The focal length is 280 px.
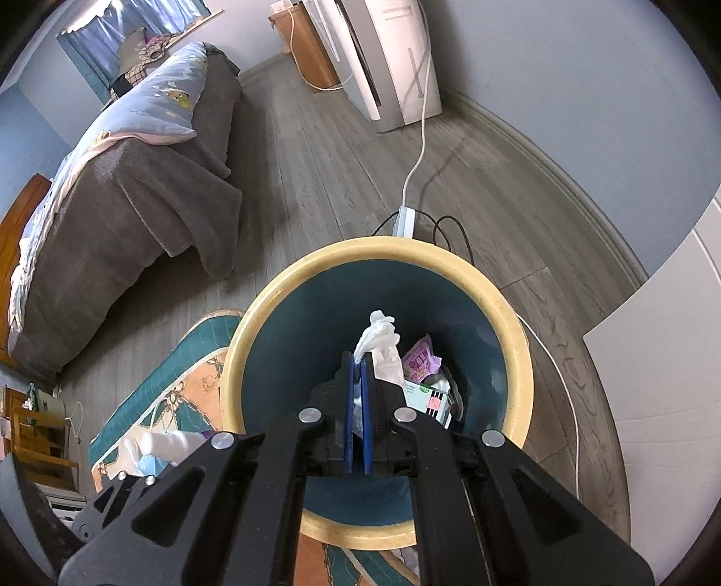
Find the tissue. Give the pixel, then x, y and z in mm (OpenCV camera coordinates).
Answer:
(381,343), at (13, 26, 144)

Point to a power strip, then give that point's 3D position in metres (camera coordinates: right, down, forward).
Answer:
(404, 221), at (0.089, -0.136, 0.497)

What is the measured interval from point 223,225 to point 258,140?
0.596 meters

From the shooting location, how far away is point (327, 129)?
87.5 cm

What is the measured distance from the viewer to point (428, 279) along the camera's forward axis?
0.787 ft

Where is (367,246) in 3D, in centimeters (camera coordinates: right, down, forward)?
(1.0, -4.3, 24.6)

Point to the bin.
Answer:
(510, 317)

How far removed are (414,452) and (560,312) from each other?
19.07 inches

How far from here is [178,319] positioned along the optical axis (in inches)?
27.31

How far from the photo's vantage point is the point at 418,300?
11.07 inches

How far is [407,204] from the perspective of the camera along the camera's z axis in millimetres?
604

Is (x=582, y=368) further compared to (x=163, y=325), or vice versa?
(x=163, y=325)

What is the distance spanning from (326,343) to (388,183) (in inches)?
18.85

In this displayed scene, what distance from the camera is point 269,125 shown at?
1.077 meters

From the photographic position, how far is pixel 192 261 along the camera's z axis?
781 millimetres

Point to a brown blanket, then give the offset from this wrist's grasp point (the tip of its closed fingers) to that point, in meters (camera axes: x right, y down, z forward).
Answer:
(149,194), offset (-0.459, -0.258, 0.326)

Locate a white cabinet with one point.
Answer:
[667,361]

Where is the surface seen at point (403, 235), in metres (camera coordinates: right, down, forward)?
(0.084, -0.107, 0.483)

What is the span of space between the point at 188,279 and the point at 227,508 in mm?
865

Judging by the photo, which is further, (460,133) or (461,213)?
(460,133)

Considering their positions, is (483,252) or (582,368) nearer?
(582,368)

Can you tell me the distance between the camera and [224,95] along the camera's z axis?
3.444 ft

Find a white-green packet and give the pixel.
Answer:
(426, 397)
